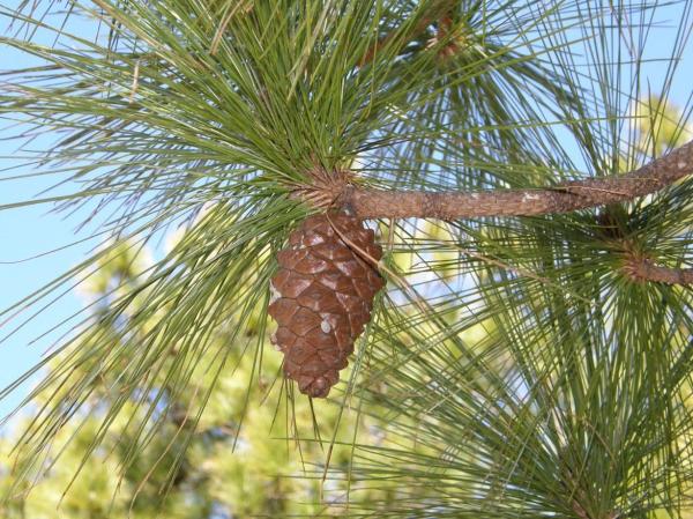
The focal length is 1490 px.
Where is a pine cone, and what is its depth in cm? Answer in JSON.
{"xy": [322, 298], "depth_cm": 86.5}
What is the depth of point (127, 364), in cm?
85.7
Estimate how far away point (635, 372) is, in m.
1.044
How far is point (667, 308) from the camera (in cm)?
107.6
